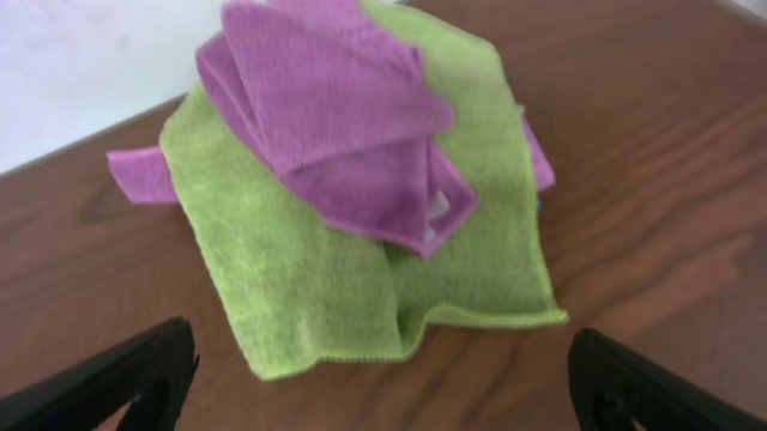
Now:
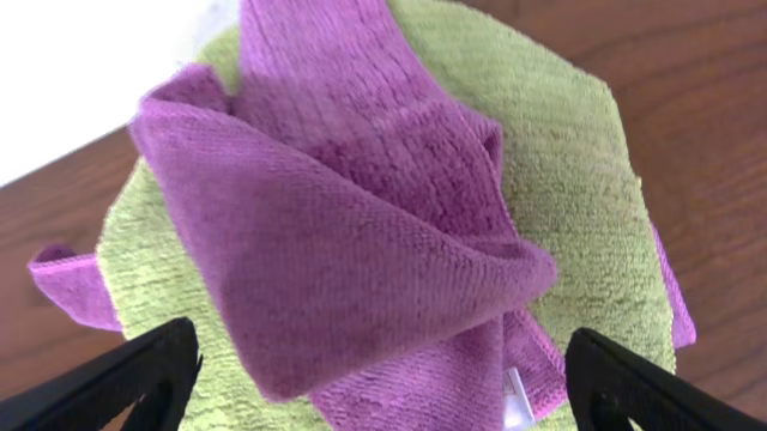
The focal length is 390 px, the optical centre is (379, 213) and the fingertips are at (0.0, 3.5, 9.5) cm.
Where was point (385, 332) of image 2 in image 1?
[353, 122]
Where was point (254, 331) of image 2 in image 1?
[278, 116]
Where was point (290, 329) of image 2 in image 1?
[299, 117]
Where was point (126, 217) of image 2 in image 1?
[181, 119]
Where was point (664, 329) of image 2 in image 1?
[525, 157]
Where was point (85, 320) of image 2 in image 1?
[142, 195]
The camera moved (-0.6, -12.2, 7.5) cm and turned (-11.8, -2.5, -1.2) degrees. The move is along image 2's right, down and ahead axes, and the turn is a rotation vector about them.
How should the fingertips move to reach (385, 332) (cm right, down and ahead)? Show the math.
Match in image 1: (353, 122)
Lens distortion: small
Corrected for the turn = (353, 122) rotated by (11.8, 2.5, 1.2) degrees = (372, 32)
Shift in y = 32 - 332 = -300 px
Pixels from centre = 32 - 213 = -181 px
Depth = (focal length × move down - pixels from centre × move ahead) / shift = (390 × (-12.2) - (-181) × 7.5) / (-300) = (-4758 - (-1357.5)) / (-300) = -3400.5 / (-300) = 11.3 cm
Right of the camera = (x - centre x) × depth / focal length = (385 - 379) × 11.3 / 390 = 0.2 cm
Down from the camera = (y - centre y) × depth / focal length = (332 - 213) × 11.3 / 390 = 3.4 cm
Offset = (right, down, depth) - fingertips = (0.2, 3.4, 11.3) - (0.0, 3.5, 9.5) = (0.2, -0.1, 1.8) cm
Between the fingers? no
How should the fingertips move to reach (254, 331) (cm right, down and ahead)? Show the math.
Match in image 1: (278, 116)
Lens distortion: small
Corrected for the turn = (278, 116) rotated by (11.8, 2.5, 1.2) degrees = (292, 24)
Shift in y = 24 - 331 = -307 px
Pixels from centre = 24 - 213 = -189 px
Depth = (focal length × move down - pixels from centre × move ahead) / shift = (390 × (-12.2) - (-189) × 7.5) / (-307) = (-4758 - (-1417.5)) / (-307) = -3340.5 / (-307) = 10.9 cm
Right of the camera = (x - centre x) × depth / focal length = (254 - 379) × 10.9 / 390 = -3.5 cm
Down from the camera = (y - centre y) × depth / focal length = (331 - 213) × 10.9 / 390 = 3.3 cm
Offset = (right, down, depth) - fingertips = (-3.5, 3.3, 10.9) - (0.0, 3.5, 9.5) = (-3.5, -0.2, 1.4) cm
Between the fingers? maybe
